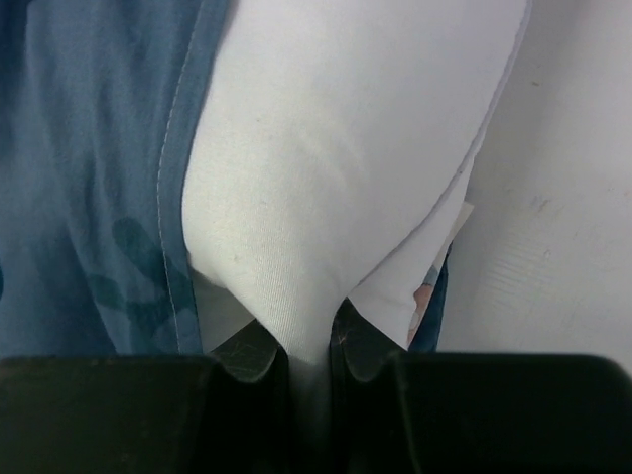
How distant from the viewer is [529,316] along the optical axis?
0.741ft

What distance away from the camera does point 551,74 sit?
0.240 m

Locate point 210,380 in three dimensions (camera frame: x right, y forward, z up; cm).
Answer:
(-1.0, 3.9, -1.4)

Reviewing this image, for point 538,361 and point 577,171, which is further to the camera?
point 577,171

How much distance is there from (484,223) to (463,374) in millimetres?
231

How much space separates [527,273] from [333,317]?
0.173 meters

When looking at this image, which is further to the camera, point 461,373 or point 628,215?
point 628,215

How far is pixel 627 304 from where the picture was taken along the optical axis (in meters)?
0.207

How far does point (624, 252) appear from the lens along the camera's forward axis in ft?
0.693

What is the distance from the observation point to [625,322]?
207mm

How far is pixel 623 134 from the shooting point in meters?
0.219

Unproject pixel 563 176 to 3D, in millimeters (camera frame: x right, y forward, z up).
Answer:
(143, 229, 35)

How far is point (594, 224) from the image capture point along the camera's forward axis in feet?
0.719

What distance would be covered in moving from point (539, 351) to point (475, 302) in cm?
4.2

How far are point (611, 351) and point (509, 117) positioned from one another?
144mm

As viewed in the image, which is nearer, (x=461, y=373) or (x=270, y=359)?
(x=461, y=373)

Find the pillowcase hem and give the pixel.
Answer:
[179, 165]

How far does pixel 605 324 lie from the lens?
210mm
